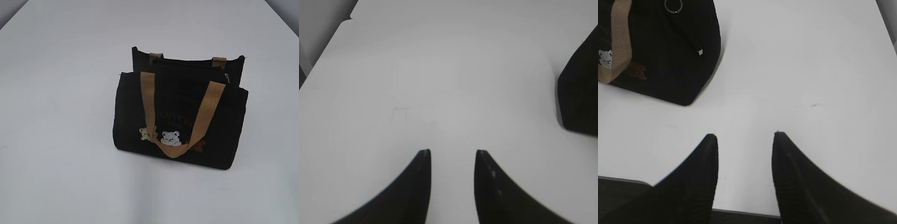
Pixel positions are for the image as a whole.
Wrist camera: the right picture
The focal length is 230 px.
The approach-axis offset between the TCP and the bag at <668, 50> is 0.220 m.
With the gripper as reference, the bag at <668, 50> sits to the left.
